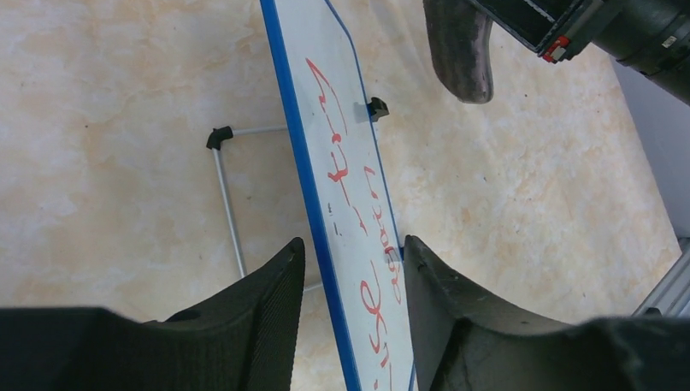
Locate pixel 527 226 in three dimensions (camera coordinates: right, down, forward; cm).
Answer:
(23.7, 4.0, 47.3)

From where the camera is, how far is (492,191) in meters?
0.45

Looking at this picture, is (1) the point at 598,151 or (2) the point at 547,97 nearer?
(2) the point at 547,97

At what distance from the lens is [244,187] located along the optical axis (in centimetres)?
32.8

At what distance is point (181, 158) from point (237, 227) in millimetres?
73

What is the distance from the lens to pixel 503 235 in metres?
0.45

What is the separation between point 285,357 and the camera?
108 mm

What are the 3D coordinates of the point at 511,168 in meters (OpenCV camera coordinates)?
(0.217, -0.036, 0.474)

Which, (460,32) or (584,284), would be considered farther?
(584,284)

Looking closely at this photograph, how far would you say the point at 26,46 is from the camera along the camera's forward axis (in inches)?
10.75

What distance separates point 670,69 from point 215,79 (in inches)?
13.84

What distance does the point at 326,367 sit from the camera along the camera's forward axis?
33.8 centimetres

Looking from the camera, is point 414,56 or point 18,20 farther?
point 414,56

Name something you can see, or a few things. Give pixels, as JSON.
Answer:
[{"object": "whiteboard", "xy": [345, 162]}]

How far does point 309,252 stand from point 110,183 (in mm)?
170

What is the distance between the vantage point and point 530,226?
47.6 cm

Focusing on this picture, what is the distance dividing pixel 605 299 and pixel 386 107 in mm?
445

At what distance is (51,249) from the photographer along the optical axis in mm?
265
